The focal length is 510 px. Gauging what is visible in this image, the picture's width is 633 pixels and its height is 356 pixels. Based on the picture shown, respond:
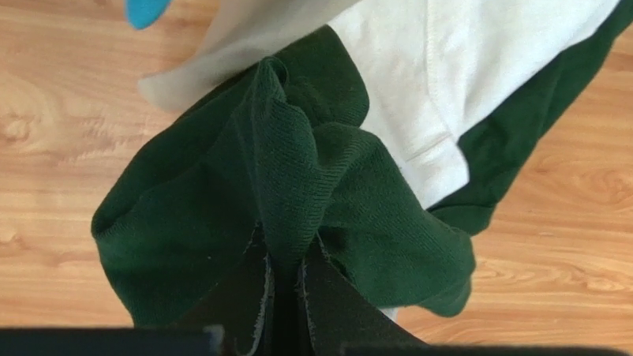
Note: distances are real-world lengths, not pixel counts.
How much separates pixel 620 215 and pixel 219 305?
46.2cm

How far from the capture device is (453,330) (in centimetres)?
44.1

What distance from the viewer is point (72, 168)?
0.339m

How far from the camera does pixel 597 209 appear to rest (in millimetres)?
447

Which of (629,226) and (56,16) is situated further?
(629,226)

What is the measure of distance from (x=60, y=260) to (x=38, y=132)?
0.299 ft

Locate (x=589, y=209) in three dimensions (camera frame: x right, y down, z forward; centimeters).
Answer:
(23.1, 2.7, 44.5)

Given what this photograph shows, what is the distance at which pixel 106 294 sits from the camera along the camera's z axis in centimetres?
36.6

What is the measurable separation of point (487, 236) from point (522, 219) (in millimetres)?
34

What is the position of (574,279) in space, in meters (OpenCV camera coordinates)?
(0.225, 0.089, 0.458)

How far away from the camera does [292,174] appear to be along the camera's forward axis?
11.8 centimetres

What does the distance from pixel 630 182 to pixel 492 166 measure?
15.1cm

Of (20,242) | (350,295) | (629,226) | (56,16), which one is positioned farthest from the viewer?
(629,226)

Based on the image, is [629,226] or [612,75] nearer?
[612,75]

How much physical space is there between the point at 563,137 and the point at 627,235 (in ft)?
0.380

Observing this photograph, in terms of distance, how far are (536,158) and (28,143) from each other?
38.0 centimetres

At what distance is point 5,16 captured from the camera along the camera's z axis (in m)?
0.309

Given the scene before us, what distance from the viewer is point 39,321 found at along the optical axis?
358mm

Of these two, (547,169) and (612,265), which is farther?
(612,265)

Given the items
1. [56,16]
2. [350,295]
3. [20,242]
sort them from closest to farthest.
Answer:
[350,295], [56,16], [20,242]

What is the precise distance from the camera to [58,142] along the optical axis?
33.4 centimetres

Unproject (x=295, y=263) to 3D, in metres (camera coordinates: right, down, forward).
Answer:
(-0.005, 0.018, 0.109)

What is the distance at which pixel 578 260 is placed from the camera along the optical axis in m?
0.455
